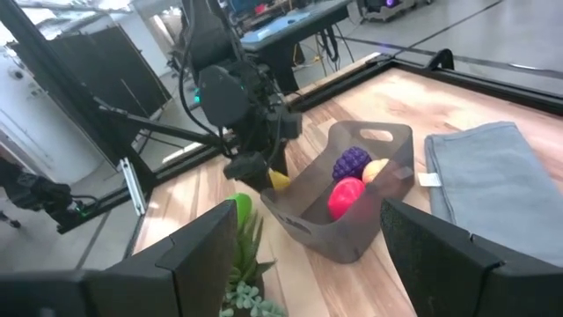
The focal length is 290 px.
What is the lateral distance, with direction, from the gripper tips to the red fruit at pixel x=347, y=192?
Answer:
right: 0.073 m
Sideways move to line up with the light green toy fruit at pixel x=243, y=199, please.
Answer:
left: 0.077 m
How far does the TCP still need to travel forward to reach the level of the light green toy fruit at pixel x=243, y=199?
Answer:
about 0.330 m
Camera distance of the red fruit at pixel x=347, y=192?
Answer:
about 0.371 m
